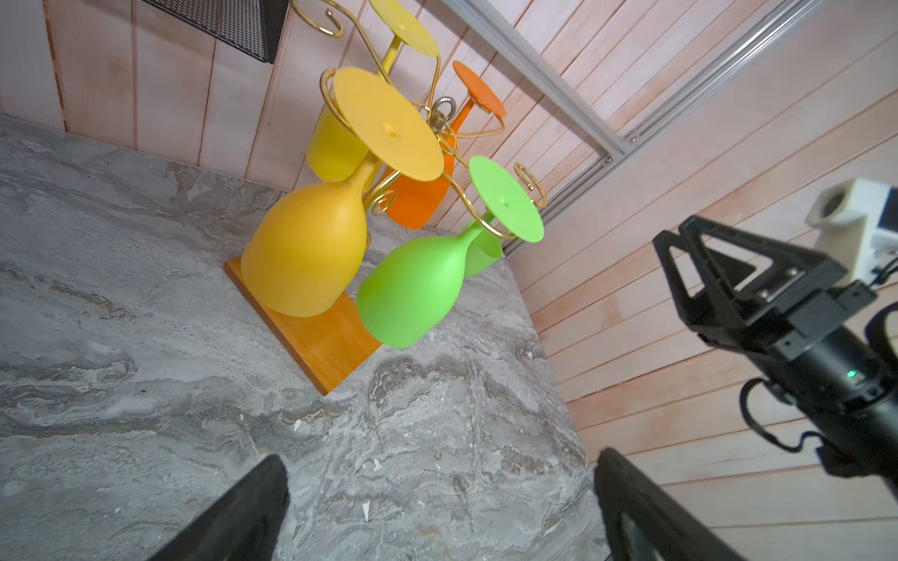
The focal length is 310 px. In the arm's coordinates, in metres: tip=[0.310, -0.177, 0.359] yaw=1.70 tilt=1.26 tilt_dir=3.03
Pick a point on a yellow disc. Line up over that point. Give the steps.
Yellow disc: at (388, 125)
Spot straight below the gripper: (234, 541)
Gap right in the picture ≈ -0.039 m, after correcting for the viewing angle (in raw pixels, the point is right of the landing spot)
Gap up in the picture ≈ 0.161 m
Picture right, in the arm's axes = (cos(yaw), sin(yaw)) = (cos(1.70), sin(1.70)) = (-0.129, 0.992)
Picture up, in the arm's axes = (-sin(yaw), cos(yaw)) = (-0.992, -0.129)
Move = gap right × picture right + gap up × picture up = -0.039 × (-0.129, 0.992) + 0.161 × (-0.992, -0.129) = (-0.155, -0.059) m
New position = tip + move = (0.310, -0.177) + (-0.155, -0.059) = (0.155, -0.236) m
Length of the move = √((-0.155)² + (-0.059)²) = 0.166 m
Lined up before the move (within 0.02 m)? 0.166 ≥ 0.02, so no
